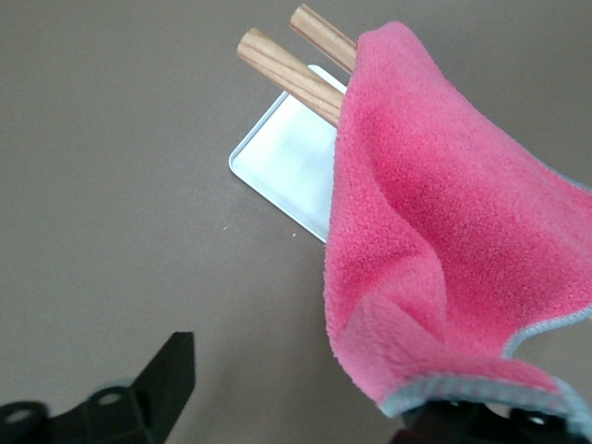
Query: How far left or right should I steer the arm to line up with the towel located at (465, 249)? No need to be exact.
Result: Right 7 cm
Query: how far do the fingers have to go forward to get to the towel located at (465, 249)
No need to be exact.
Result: 2 cm
